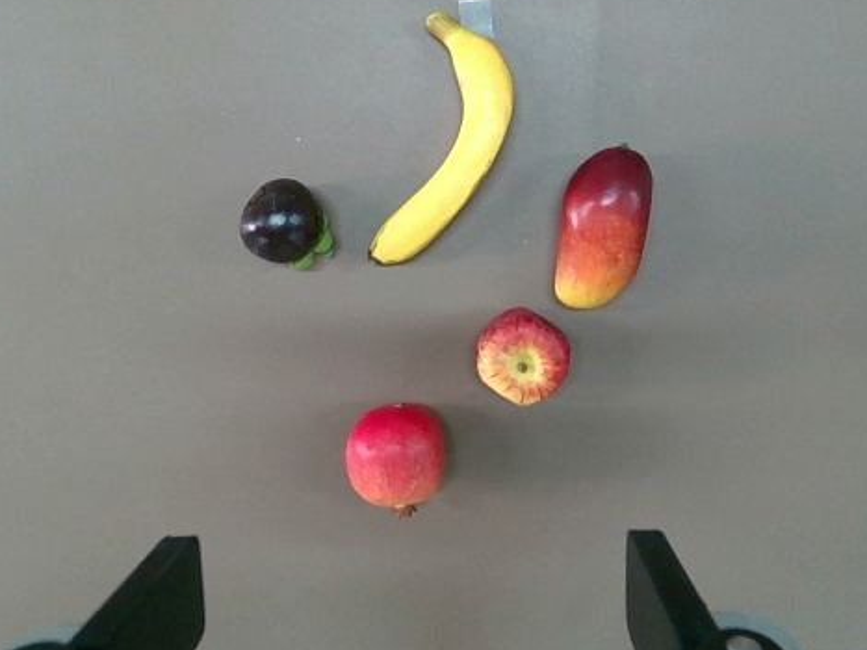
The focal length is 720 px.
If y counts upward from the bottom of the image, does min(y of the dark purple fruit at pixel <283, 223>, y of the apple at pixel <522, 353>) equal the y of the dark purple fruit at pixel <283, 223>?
No

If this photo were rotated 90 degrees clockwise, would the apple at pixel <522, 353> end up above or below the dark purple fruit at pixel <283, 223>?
Below

